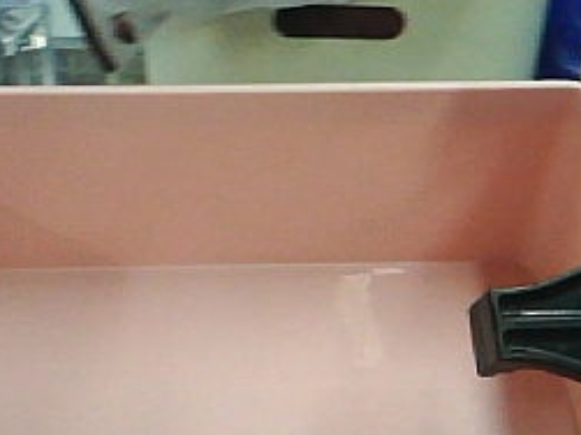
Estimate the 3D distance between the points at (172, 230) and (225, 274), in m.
0.033
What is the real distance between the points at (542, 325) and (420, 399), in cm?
15.5
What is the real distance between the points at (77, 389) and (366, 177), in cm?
14.6
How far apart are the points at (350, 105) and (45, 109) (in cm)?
12.0
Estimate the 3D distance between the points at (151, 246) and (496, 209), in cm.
15.0
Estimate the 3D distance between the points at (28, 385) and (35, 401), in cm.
0.9
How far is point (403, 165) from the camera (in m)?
0.472
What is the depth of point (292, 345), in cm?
47.7
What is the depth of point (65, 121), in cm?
44.8
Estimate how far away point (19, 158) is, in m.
0.459
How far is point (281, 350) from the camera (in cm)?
47.5
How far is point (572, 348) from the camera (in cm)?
31.4
